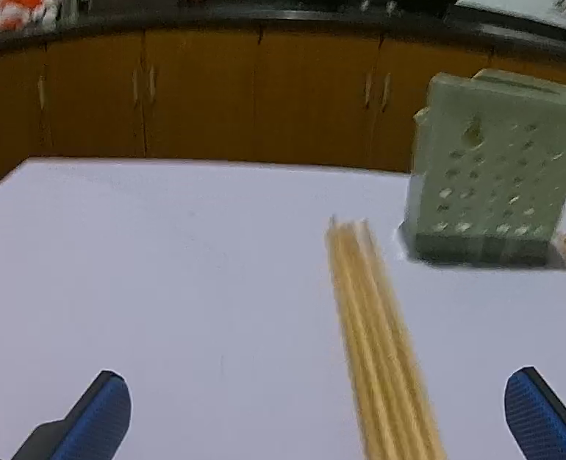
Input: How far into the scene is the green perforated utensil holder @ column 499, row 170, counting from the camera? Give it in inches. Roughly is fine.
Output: 12 in
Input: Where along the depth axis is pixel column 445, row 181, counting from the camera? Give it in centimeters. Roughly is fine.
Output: 31 cm
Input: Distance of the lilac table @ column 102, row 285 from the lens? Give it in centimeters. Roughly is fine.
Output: 30 cm
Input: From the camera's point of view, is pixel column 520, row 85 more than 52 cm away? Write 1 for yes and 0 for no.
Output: 0
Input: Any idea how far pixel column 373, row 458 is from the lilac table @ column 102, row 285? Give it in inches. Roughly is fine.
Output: 9 in
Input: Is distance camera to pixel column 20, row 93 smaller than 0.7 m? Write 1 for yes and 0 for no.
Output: 0
